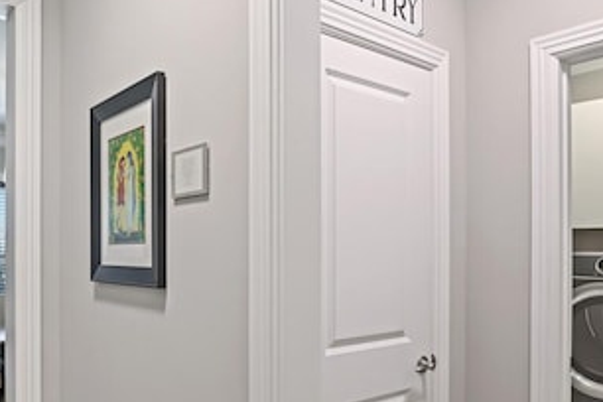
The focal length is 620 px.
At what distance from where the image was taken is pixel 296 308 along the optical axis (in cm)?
133

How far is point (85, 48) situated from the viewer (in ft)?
7.15

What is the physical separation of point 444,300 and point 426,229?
28 centimetres

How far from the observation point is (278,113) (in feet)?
4.39

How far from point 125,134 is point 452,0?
138cm

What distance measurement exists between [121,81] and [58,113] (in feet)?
1.86

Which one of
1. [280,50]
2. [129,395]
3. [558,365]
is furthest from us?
[558,365]

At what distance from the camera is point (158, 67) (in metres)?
1.74

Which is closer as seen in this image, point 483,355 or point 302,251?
point 302,251

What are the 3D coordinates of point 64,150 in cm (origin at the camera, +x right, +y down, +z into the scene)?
(-91, -19, 233)

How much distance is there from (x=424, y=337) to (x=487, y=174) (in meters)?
0.67

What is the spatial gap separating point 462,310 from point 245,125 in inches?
54.6

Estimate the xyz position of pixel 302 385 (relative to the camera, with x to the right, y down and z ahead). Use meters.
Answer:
(0.00, 0.41, 1.33)

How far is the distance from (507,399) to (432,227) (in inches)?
27.3

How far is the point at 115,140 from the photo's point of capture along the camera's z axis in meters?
1.95

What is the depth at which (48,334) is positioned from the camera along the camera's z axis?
2262 millimetres

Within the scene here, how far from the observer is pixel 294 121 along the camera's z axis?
136 cm

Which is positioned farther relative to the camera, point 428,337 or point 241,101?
point 428,337

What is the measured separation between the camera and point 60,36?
238cm

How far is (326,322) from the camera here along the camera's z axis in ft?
6.29

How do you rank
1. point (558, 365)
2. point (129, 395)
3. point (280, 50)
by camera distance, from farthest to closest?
point (558, 365)
point (129, 395)
point (280, 50)

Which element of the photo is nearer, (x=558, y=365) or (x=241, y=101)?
(x=241, y=101)

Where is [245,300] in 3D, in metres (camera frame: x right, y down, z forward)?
(-0.13, 0.23, 1.36)
